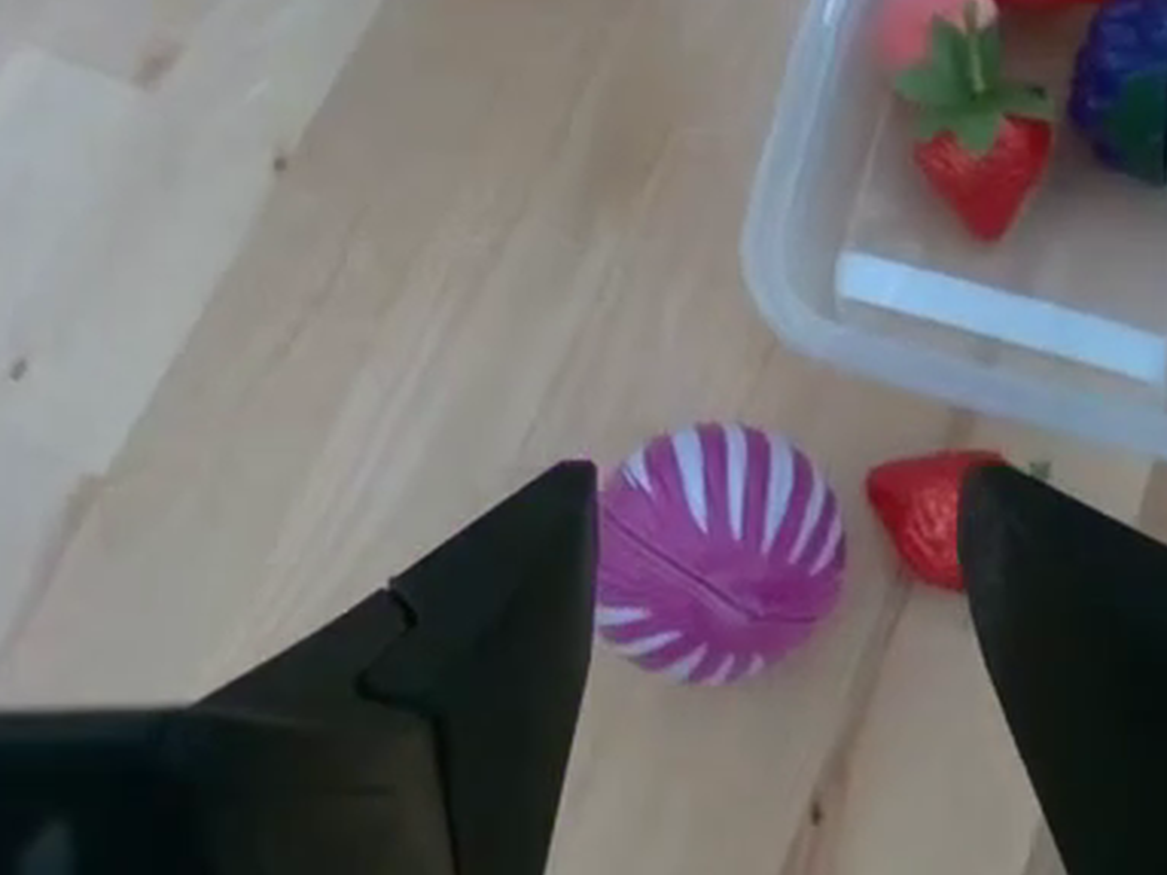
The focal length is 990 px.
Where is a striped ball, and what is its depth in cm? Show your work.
Pixel: (720, 586)
Endpoints: (719, 425), (719, 681)
Size in the image = 681 − 425 = 256 px
Actual size ≈ 5.1 cm
Depth = focal length × actual size / size in the image = 990 × 5.1 / 256 = 19.7 cm
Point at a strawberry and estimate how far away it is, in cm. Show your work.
Pixel: (982, 147)
Endpoints: (924, 61), (1031, 190)
Size in the image = √((1031 − 924)² + (190 − 61)²) = 168 px
Actual size ≈ 4.0 cm
Depth = focal length × actual size / size in the image = 990 × 4.0 / 168 = 23.6 cm
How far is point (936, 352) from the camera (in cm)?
24.3
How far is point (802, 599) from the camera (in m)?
0.196
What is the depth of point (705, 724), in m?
0.223
